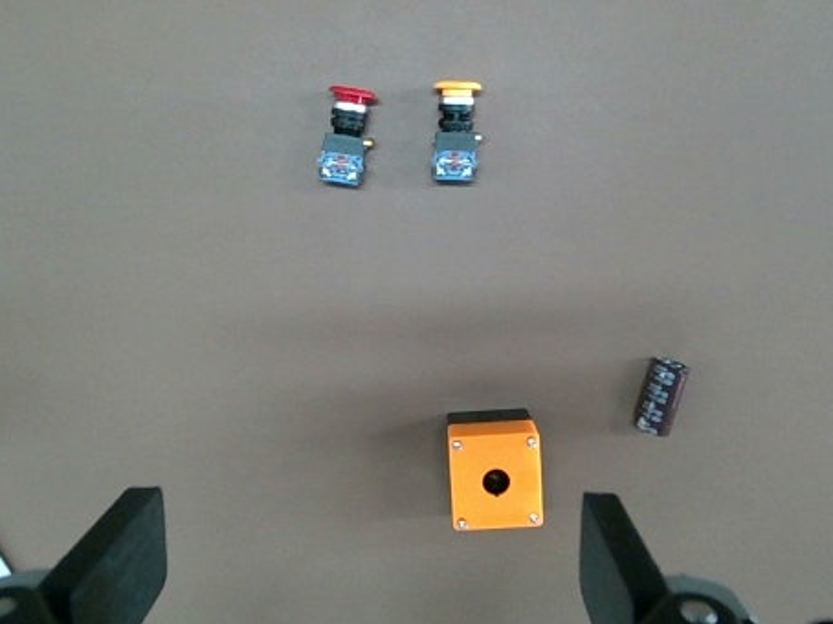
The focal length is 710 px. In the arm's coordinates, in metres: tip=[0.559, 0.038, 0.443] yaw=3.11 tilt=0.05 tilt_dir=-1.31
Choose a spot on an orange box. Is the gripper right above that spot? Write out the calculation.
Orange box: at (492, 446)
Going straight down, the gripper lands at: (417, 287)
Gap right in the picture ~ 0.059 m
Gap up in the picture ~ -0.122 m
Picture right, in the arm's axes = (cos(yaw), sin(yaw)) = (cos(3.11), sin(3.11)) = (-1.000, 0.032)
Picture up, in the arm's axes = (-sin(yaw), cos(yaw)) = (-0.032, -1.000)
Move = gap right * picture right + gap up * picture up = 0.059 * (-1.000, 0.032) + (-0.122) * (-0.032, -1.000) = (-0.055, 0.124) m
Target = tip + move = (0.559, 0.038) + (-0.055, 0.124) = (0.504, 0.162) m
Distance to move = sqrt((-0.055)**2 + 0.124**2) = 0.136 m
Lined up (within 0.02 m)? 0.136 >= 0.02, so no
